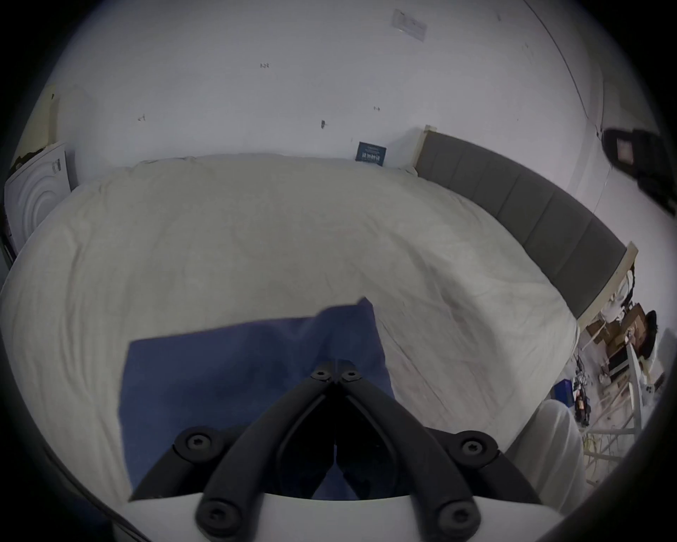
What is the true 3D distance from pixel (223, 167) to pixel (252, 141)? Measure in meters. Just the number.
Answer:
0.385
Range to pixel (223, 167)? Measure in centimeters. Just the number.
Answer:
54.3
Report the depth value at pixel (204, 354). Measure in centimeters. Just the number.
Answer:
14.6
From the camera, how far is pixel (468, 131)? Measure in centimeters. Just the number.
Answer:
101.2
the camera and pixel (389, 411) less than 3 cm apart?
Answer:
No
